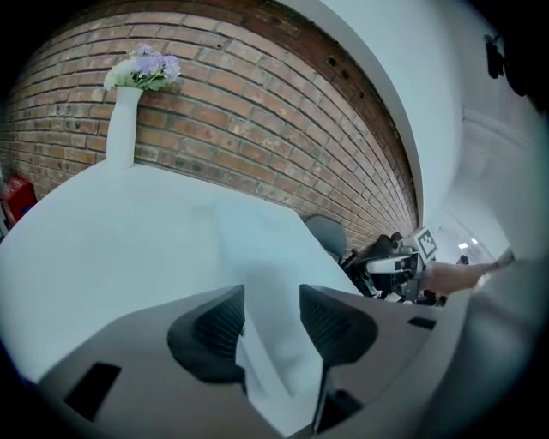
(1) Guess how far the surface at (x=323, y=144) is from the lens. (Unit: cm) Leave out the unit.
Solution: 48.3
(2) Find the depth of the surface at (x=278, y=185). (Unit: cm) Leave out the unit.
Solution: 54.0
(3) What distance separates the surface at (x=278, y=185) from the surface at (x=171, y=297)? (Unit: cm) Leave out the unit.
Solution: 50.2
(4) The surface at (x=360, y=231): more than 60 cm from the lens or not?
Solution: yes
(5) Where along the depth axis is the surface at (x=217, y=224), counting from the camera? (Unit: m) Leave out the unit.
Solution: 0.303
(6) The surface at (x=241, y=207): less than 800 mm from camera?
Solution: yes
